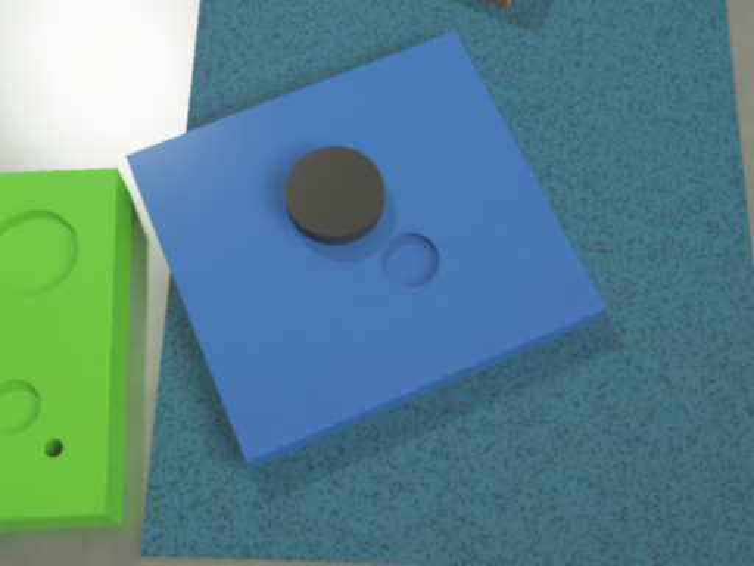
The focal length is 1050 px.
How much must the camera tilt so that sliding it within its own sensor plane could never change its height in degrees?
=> Approximately 21°
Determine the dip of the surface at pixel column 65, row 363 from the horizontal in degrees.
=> Approximately 0°
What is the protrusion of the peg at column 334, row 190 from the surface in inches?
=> Approximately 0.4 inches
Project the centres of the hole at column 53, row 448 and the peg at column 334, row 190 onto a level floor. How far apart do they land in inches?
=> Approximately 6.4 inches
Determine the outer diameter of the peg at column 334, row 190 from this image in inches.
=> Approximately 1.8 inches
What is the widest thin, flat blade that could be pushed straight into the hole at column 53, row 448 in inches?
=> Approximately 0.3 inches
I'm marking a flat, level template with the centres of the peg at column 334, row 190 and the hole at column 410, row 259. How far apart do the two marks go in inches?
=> Approximately 1.8 inches
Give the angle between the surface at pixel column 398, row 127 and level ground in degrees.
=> Approximately 0°
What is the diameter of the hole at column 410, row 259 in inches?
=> Approximately 1.0 inches
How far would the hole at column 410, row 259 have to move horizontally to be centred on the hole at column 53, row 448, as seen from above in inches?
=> Approximately 6.7 inches
